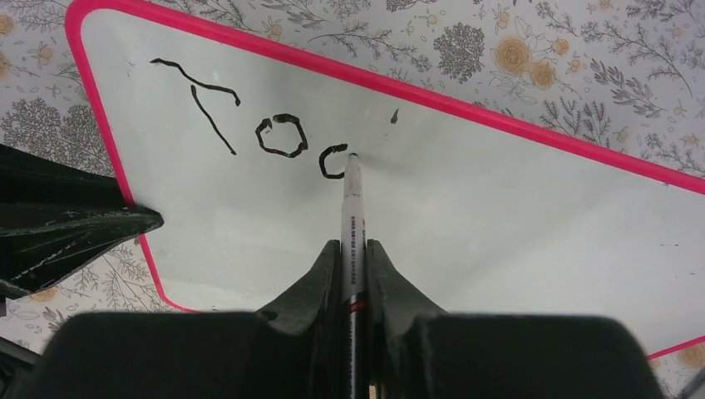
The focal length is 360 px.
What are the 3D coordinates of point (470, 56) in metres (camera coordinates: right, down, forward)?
(0.123, -0.159, 0.386)

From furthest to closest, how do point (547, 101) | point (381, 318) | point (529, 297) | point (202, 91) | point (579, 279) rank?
1. point (547, 101)
2. point (529, 297)
3. point (579, 279)
4. point (202, 91)
5. point (381, 318)

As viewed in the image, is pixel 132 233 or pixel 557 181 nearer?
pixel 557 181

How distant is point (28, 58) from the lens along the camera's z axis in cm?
34.2

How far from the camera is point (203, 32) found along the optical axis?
142mm

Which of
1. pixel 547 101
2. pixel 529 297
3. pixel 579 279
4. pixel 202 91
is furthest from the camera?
pixel 547 101

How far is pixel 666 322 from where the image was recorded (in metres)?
0.254

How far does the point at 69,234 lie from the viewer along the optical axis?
204 mm

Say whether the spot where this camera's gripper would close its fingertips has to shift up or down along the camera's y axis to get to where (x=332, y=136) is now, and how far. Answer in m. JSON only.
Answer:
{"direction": "up", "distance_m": 0.050}

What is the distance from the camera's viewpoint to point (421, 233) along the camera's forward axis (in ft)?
0.708

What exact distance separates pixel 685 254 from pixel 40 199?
1.191 feet

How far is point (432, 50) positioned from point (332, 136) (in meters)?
0.265

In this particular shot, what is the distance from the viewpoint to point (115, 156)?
0.201 meters

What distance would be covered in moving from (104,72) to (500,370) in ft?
0.637

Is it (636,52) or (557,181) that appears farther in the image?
(636,52)

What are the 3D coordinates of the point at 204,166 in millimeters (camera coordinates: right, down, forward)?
(-84, -20, 198)

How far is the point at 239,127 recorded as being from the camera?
175 millimetres

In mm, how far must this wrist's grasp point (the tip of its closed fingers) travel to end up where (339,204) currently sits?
61

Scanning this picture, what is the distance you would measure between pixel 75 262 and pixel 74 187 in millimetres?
47

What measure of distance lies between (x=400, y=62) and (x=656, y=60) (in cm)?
30.2

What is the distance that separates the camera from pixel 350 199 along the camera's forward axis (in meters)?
0.144

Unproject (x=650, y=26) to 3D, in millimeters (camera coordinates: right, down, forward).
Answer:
(338, -203, 408)

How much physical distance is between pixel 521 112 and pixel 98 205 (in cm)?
39.9

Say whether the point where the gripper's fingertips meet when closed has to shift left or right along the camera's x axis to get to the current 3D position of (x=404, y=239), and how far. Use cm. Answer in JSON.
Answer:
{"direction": "right", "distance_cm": 3.1}

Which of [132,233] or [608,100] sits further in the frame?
[608,100]

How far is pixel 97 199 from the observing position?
22.1cm

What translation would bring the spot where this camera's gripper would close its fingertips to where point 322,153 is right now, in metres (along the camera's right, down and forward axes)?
(-0.016, -0.043, 0.031)
